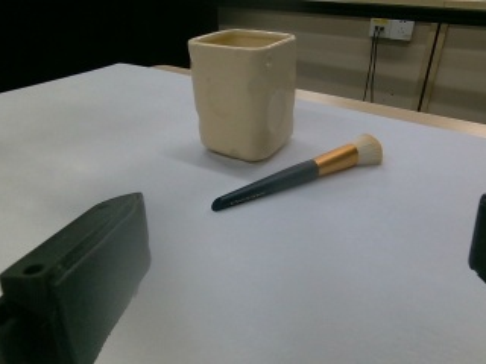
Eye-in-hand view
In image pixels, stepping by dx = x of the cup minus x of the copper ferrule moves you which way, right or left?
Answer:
left
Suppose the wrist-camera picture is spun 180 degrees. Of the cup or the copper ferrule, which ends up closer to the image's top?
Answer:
the copper ferrule
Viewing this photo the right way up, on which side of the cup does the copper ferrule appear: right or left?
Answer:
right
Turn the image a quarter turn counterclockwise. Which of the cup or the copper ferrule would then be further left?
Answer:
the cup
